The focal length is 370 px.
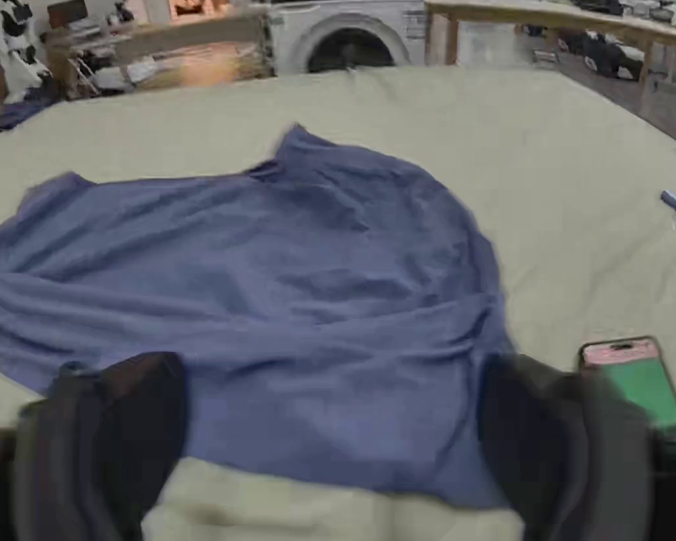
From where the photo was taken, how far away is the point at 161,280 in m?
0.331

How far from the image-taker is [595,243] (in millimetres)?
340

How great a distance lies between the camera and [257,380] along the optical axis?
261mm

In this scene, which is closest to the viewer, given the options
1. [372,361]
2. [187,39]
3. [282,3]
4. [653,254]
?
[372,361]

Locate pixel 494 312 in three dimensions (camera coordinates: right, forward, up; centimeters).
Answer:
(12.5, 28.5, -3.8)

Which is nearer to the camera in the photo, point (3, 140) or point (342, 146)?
point (342, 146)

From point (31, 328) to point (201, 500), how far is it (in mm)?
240

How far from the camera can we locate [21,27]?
216.0 centimetres

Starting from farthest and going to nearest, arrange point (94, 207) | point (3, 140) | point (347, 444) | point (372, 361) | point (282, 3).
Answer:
point (282, 3)
point (3, 140)
point (94, 207)
point (372, 361)
point (347, 444)

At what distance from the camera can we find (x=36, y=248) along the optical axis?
35.8cm

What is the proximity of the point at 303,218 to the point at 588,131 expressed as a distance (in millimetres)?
558

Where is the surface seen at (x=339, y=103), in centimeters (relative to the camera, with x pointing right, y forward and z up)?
(0.4, 68.8, 33.2)

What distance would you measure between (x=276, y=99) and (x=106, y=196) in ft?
1.459

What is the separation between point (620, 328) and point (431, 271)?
0.587ft

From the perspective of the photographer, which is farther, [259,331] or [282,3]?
[282,3]

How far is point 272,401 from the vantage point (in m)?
0.248

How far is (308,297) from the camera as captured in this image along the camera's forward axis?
317 millimetres

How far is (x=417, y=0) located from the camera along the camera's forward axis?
3.485ft

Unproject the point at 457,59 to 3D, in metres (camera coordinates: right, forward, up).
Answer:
(0.486, 1.250, 0.809)

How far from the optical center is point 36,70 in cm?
249.6

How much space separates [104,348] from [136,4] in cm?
660.3

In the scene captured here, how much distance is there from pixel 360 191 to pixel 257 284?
14.3cm

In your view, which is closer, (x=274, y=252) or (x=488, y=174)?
(x=274, y=252)
